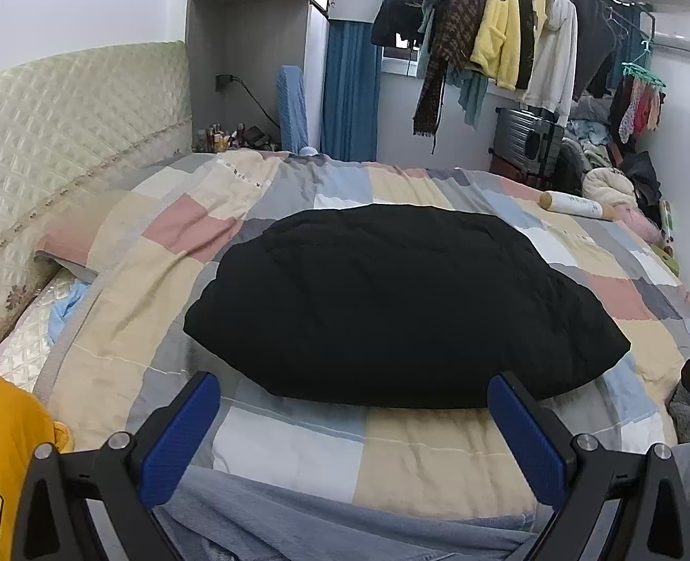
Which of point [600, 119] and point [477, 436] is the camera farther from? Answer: The farther one is point [600, 119].
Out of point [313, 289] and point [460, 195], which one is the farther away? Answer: Looks like point [460, 195].
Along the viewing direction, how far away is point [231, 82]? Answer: 50.9 inches, roughly.
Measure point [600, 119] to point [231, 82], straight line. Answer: roughly 90.0 inches
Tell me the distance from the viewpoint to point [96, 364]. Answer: It's about 13.6 inches away.
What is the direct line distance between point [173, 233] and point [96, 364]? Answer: roughly 12.4 inches
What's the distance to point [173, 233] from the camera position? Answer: Around 22.6 inches.
